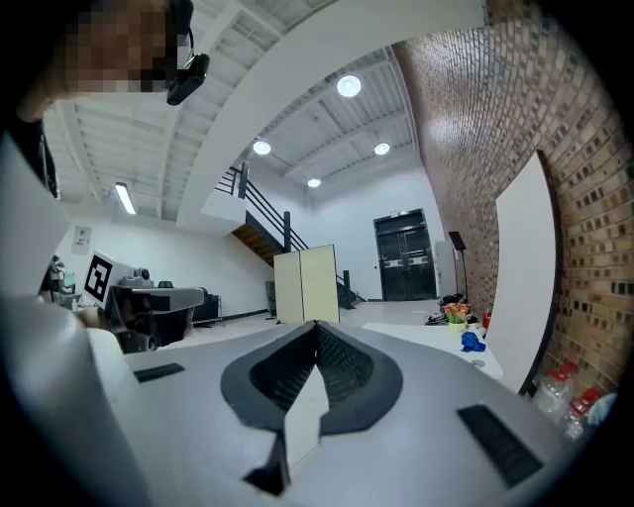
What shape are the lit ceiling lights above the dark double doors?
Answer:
Round
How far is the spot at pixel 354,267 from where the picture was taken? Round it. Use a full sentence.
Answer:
The distance between the lens and the spot at pixel 354,267 is 606 cm.
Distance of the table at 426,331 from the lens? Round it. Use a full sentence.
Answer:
The range from the camera to the table at 426,331 is 78 cm.
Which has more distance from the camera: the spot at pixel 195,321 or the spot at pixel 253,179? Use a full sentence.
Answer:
Between the spot at pixel 253,179 and the spot at pixel 195,321, the one lying at greater depth is the spot at pixel 253,179.
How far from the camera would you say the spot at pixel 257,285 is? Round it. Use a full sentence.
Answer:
Along the camera's viewing axis, the spot at pixel 257,285 is 473 cm out.
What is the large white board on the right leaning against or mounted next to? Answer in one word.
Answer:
Wall
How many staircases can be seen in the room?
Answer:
There is one staircase.
